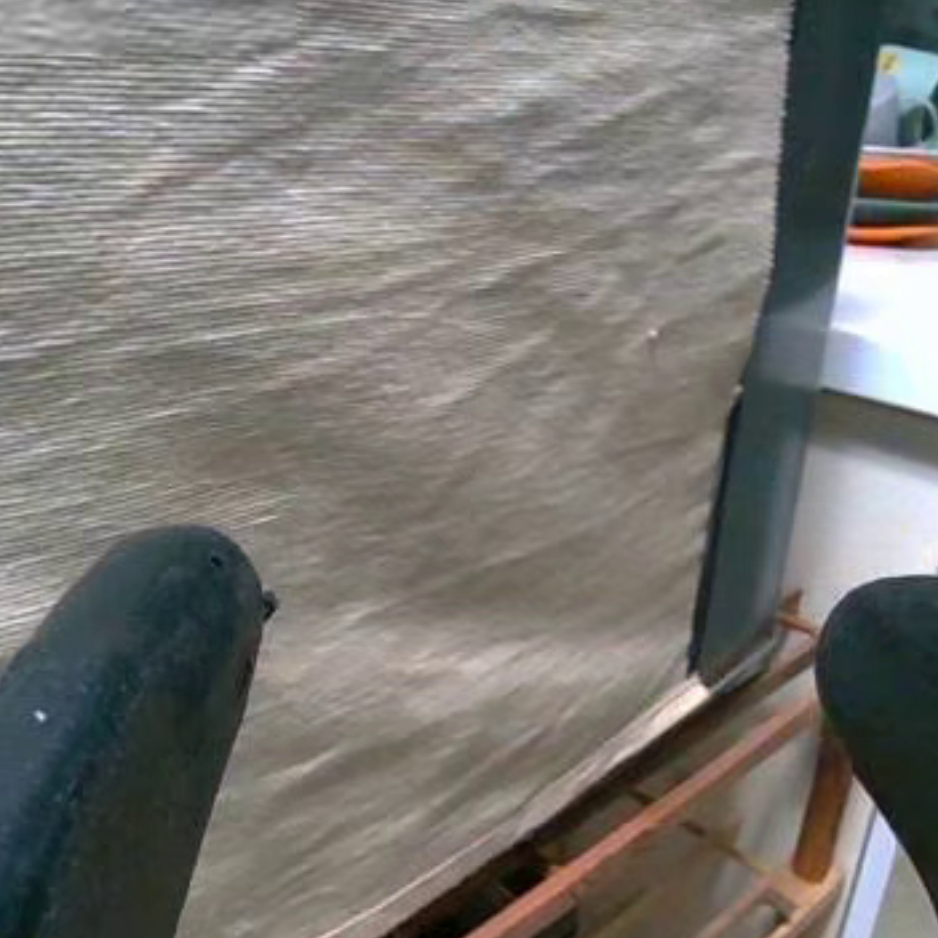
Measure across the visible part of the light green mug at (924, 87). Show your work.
Physical size ≈ 7.0 cm
Edges: (915, 143), (931, 53)
Size in the image = √((931 - 915)² + (143 - 53)²) = 91 px
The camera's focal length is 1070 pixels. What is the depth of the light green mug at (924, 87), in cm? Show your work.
Depth = focal length · physical size / size in the image = 1070 · 7.0 / 91 = 82.3 cm
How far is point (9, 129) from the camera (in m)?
0.192
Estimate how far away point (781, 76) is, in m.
0.353
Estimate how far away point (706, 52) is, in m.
0.319
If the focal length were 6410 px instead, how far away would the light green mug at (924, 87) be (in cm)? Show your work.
Depth = focal length · physical size / size in the image = 6410 · 7.0 / 91 = 493.1 cm
